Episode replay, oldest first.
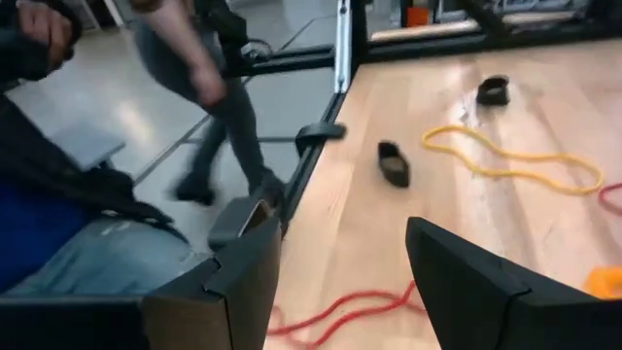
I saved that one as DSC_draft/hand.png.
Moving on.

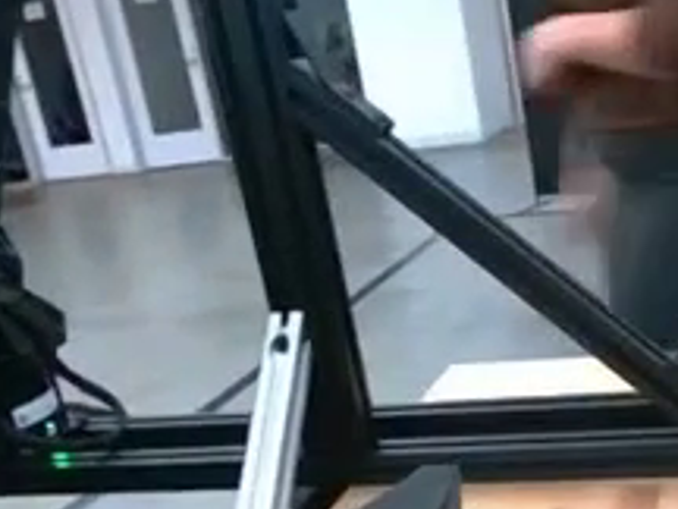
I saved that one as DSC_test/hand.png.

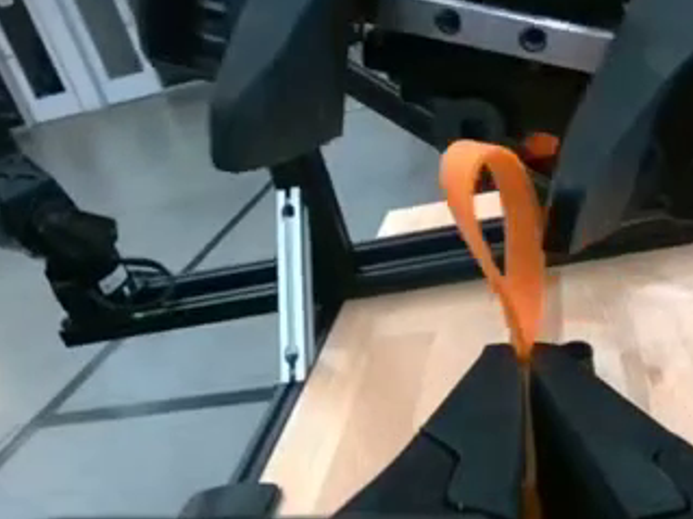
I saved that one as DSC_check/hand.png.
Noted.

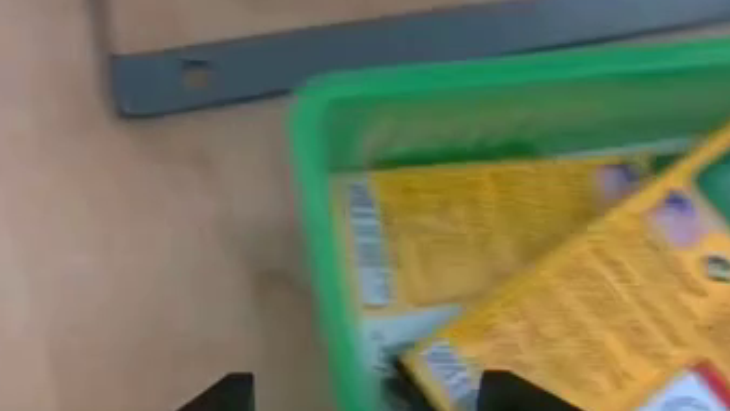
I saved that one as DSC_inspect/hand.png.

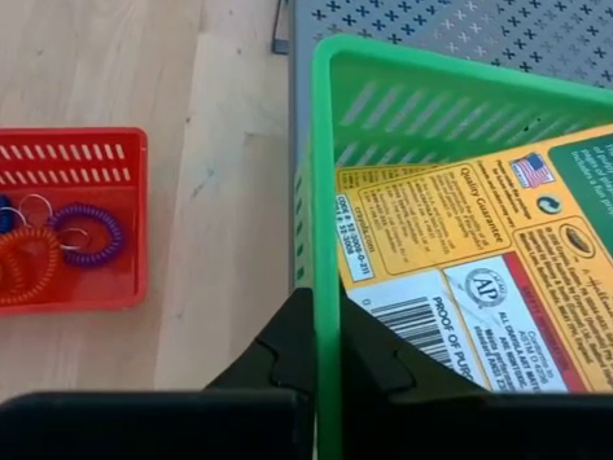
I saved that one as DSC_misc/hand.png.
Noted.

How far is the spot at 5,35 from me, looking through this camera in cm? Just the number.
32.5
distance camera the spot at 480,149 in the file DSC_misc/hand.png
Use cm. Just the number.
16.7
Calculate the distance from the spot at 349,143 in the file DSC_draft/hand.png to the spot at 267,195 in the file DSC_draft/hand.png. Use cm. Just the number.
13.2
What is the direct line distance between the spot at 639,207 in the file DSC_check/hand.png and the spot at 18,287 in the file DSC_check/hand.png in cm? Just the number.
400.3
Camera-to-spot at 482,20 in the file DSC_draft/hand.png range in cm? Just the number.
46.9
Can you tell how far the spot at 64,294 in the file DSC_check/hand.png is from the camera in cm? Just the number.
68.3
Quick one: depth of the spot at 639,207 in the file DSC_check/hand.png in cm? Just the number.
12.8
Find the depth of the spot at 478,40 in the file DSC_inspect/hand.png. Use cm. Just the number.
18.9
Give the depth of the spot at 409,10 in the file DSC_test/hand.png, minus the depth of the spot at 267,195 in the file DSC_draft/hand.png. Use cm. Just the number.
484.9
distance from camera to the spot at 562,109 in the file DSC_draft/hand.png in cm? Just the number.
33.4
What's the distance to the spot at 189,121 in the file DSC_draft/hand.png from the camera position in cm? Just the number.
263.9
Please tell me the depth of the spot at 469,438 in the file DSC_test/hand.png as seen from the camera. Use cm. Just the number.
58.3
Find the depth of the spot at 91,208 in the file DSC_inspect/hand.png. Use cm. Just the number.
15.0
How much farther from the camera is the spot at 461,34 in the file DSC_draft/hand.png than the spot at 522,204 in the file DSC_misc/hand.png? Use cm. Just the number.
36.5
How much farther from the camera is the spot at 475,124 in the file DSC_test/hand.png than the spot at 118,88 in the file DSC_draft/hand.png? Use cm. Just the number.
129.2
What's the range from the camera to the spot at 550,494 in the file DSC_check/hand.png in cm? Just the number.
8.5
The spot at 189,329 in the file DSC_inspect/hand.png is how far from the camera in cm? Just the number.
15.0
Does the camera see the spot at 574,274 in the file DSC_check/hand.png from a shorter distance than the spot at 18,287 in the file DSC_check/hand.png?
yes
